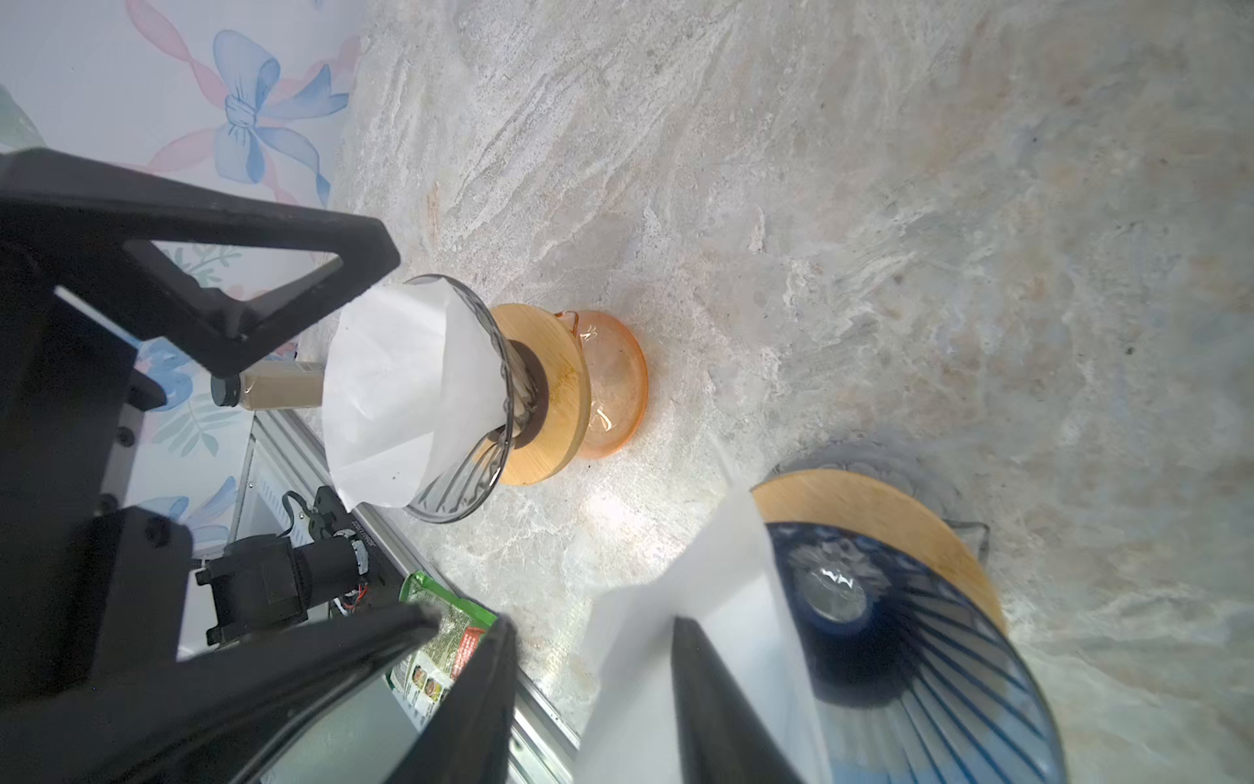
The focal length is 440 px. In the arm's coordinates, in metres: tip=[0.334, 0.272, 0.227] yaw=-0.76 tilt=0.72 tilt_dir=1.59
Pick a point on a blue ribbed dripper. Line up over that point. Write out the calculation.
Blue ribbed dripper: pixel (916, 645)
Going straight down, the gripper lands at: (766, 482)
Error right in the picture: about 0.066 m
Error up in the picture: about -0.029 m
Picture right, in the arm's axes = (cos(yaw), sin(yaw)) = (cos(-0.76), sin(-0.76)) = (0.725, -0.689)
Picture up, in the arm's axes = (-sin(yaw), cos(yaw)) = (0.689, 0.725)
Move = error right * picture right + error up * picture up = 0.066 * (0.725, -0.689) + (-0.029) * (0.689, 0.725) = (0.028, -0.066) m
New position = tip + move = (0.334, 0.272) + (0.028, -0.066) = (0.362, 0.206) m
Length of the move = sqrt(0.028^2 + (-0.066)^2) = 0.072 m
Already lined up (within 0.02 m)? 0.072 >= 0.02, so no
